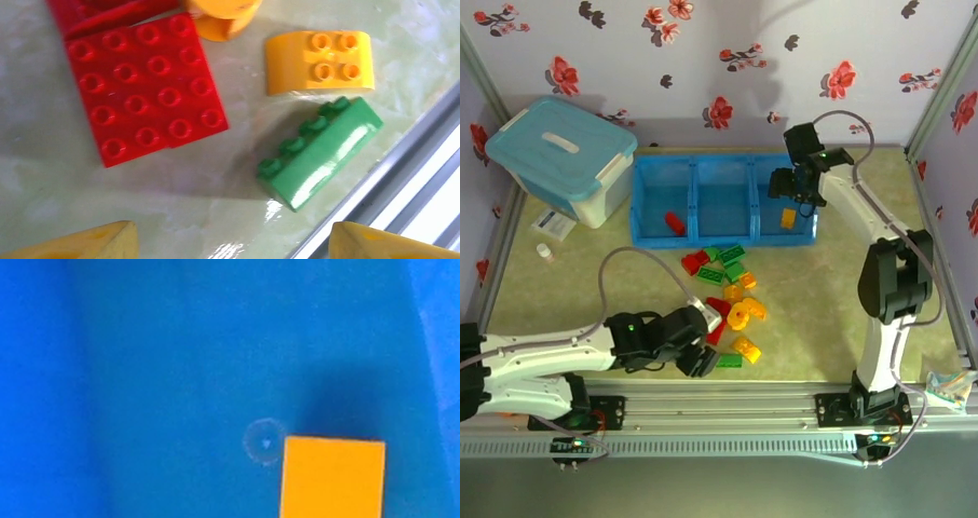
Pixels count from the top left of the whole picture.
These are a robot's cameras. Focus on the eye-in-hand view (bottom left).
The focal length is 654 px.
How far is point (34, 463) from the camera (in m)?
0.196
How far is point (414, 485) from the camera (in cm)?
23.5
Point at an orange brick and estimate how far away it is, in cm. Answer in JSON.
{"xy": [328, 505], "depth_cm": 20.4}
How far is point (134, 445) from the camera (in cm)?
24.6
